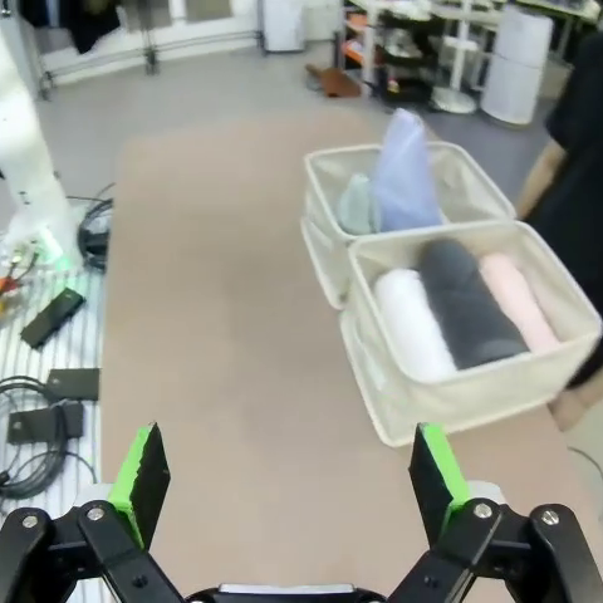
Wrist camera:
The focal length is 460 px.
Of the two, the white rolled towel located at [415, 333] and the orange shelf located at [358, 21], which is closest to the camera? The white rolled towel
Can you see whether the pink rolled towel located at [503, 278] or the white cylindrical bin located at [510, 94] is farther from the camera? The white cylindrical bin
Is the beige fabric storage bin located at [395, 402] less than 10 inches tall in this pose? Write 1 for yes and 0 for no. 1
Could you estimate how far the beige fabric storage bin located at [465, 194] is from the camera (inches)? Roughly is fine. About 28 inches
